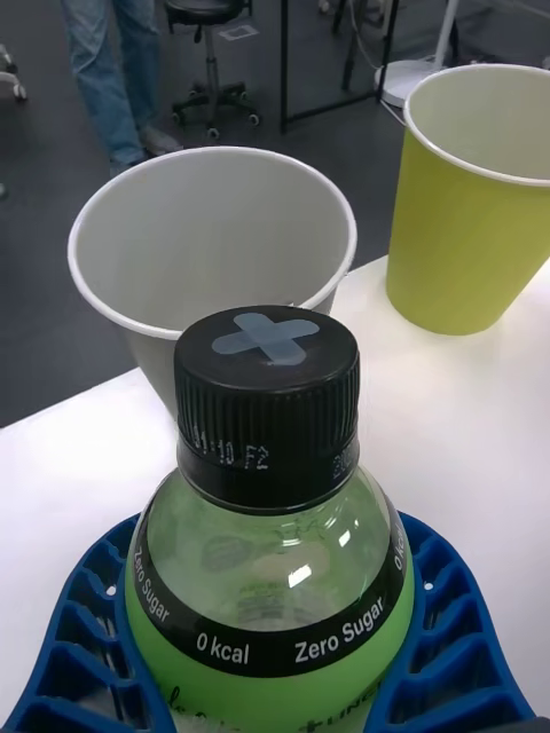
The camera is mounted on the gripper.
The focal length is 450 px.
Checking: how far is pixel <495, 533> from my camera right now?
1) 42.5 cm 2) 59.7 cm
1
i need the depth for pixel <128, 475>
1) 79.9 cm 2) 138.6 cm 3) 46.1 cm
3
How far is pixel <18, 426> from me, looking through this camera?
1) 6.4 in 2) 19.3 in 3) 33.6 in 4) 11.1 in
2
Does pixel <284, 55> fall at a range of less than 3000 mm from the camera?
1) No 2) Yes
2
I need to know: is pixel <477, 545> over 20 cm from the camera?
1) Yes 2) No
1
